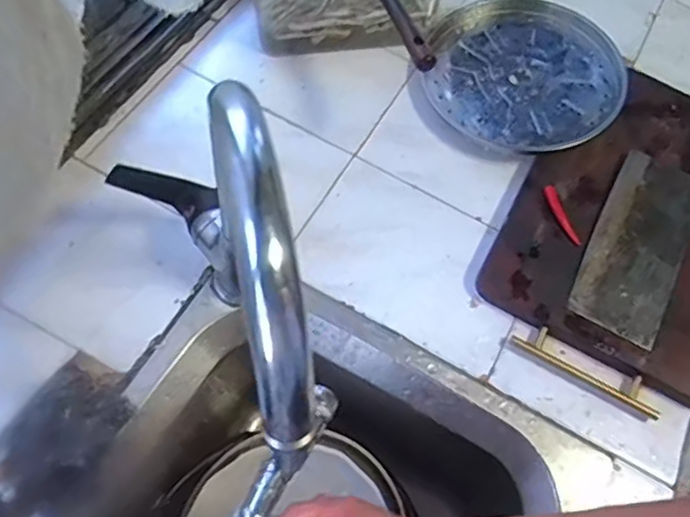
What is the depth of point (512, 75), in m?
0.725
